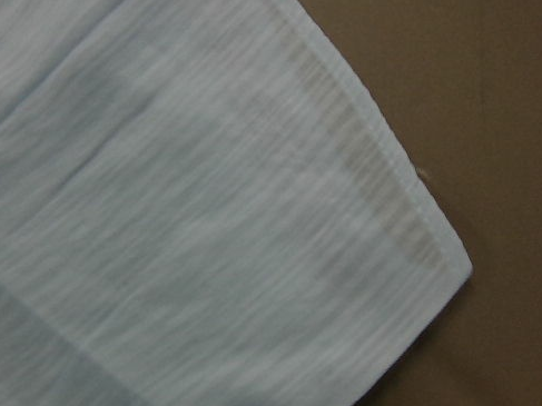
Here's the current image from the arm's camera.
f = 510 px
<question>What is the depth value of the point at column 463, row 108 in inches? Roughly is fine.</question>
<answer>7</answer>
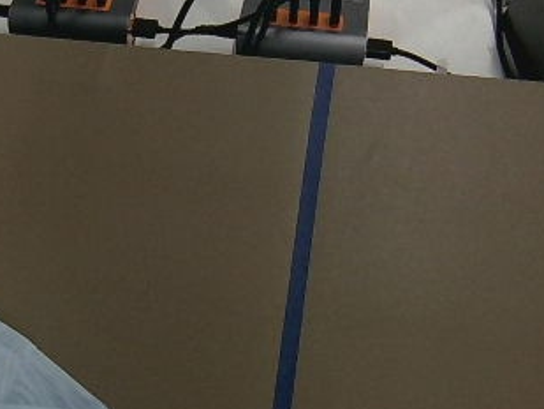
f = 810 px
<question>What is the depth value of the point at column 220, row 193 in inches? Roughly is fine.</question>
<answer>19</answer>
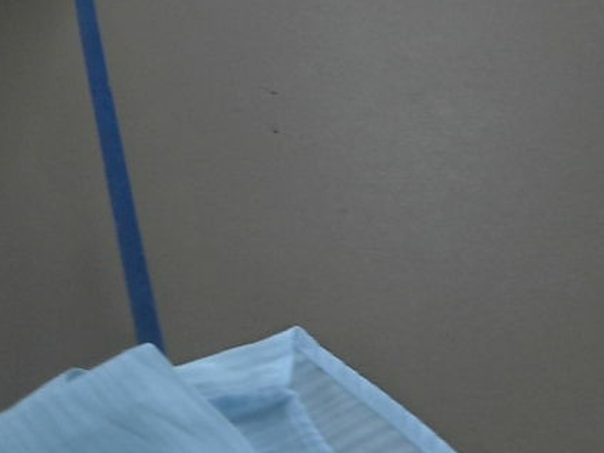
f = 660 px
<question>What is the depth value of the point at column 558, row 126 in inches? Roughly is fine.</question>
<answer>11</answer>
